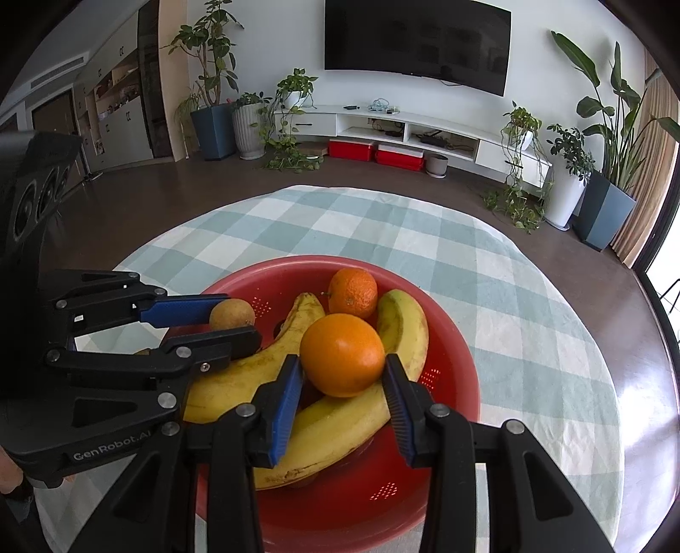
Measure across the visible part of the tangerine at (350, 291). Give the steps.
Physical size: about 3.2 cm
Edges: (328, 287), (378, 296)
Size in the image = sqrt((378 - 328)^2 + (296 - 287)^2) = 51 px
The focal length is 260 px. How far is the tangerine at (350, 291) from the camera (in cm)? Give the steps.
Distance from the camera = focal length * physical size / size in the image = 260 * 3.2 / 51 = 16.3 cm
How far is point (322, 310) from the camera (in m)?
0.18
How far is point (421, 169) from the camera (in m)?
1.74
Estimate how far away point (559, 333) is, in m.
0.21
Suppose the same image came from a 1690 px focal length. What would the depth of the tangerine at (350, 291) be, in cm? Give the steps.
Distance from the camera = focal length * physical size / size in the image = 1690 * 3.2 / 51 = 106.0 cm
